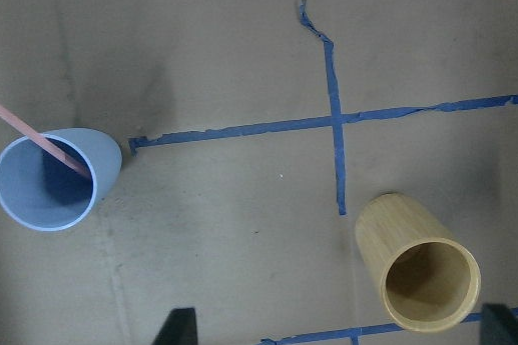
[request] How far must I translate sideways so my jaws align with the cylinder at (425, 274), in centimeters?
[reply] 10.6 cm to the right
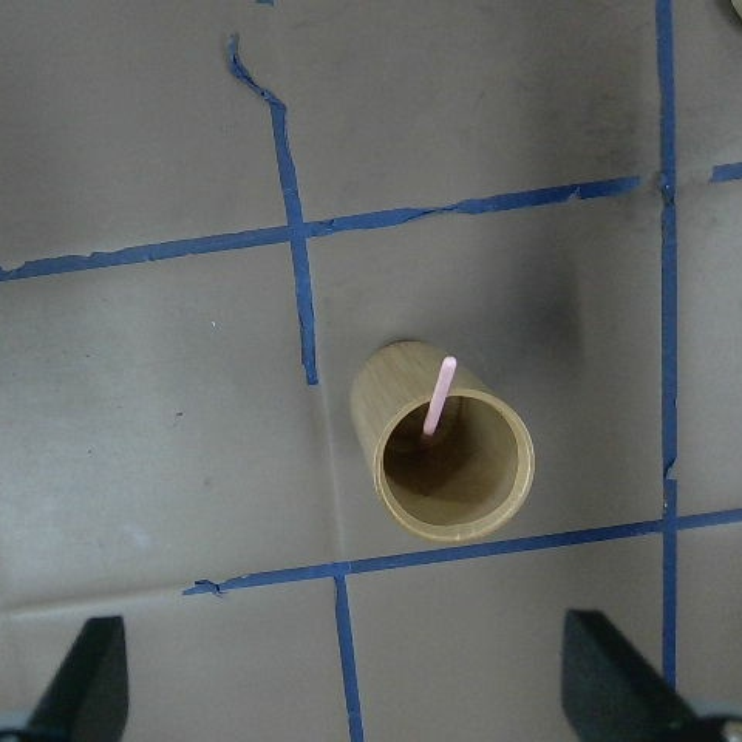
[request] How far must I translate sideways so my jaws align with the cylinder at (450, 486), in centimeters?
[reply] 8.2 cm to the right
